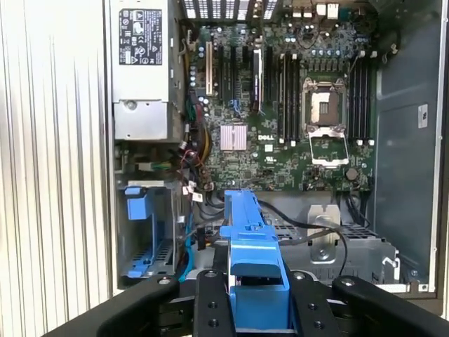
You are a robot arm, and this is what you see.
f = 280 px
Q1. What's the as-the-crow-flies distance from the blue bracket near (261, 307) to the motherboard near (283, 89)?
A1. 43.4 centimetres.

Q2. how wide the square silver chip near (233, 135) is?
A2. 4.5 centimetres.

Q3. Which is nearer in depth, the square silver chip near (233, 135) or the blue bracket near (261, 307)?
A3. The blue bracket.

Q4. What's the camera's distance to the motherboard near (283, 89)?
A4. 48.0 centimetres.

